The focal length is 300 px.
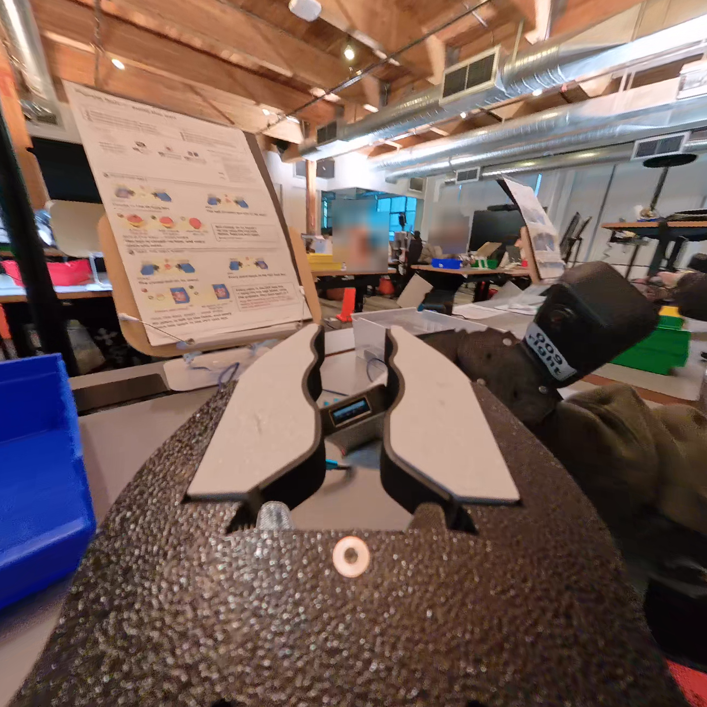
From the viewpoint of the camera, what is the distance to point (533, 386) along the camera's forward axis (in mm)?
202

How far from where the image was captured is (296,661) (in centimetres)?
3.9

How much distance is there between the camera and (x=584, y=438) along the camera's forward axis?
8.81 inches

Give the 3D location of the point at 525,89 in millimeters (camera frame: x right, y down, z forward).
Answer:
(1832, -2808, 3157)

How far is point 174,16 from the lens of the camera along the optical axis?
3127 mm

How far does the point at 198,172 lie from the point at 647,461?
2.362ft

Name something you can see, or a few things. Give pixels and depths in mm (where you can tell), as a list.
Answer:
- blue bin [38,470]: 333 mm
- olive sleeve [627,459]: 217 mm
- clear plastic box [405,325]
- instruction sheet [191,214]: 509 mm
- thin blue wire [225,376]
- pale table [126,440]: 393 mm

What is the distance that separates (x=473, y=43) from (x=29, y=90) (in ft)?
20.07

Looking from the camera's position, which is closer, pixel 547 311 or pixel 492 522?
pixel 492 522

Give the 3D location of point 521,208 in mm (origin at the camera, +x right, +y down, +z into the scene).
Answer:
(650, -557, 1144)

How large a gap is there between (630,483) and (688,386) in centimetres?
59.0

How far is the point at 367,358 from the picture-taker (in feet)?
2.25

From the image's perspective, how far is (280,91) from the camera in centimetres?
494.4

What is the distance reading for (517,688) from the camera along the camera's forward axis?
3.7 centimetres

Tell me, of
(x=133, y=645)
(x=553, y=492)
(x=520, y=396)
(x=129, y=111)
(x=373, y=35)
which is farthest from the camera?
(x=373, y=35)

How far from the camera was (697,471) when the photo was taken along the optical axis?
22.1cm

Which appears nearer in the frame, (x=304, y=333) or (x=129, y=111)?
(x=304, y=333)

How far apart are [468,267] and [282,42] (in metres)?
3.70
